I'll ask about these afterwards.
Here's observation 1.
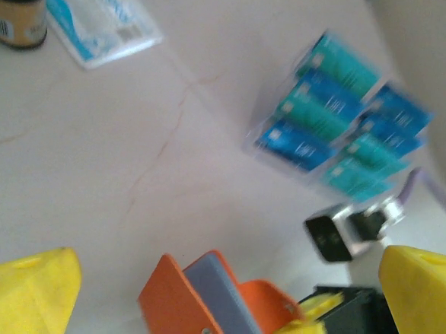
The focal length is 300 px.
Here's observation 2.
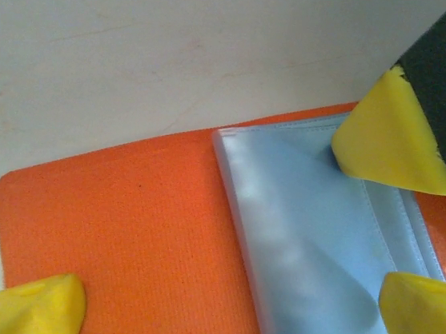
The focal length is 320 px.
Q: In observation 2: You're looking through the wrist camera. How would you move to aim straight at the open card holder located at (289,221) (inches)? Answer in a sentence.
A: Translate 0.8 inches to the right and 0.4 inches up.
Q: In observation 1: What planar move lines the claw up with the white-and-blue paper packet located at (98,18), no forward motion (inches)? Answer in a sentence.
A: The offset is 5.3 inches to the left and 2.5 inches up.
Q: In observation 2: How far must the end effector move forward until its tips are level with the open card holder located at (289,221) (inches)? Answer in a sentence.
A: I'd say 0.9 inches.
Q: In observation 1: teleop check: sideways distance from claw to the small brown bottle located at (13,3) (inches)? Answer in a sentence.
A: I'd say 6.3 inches to the left.
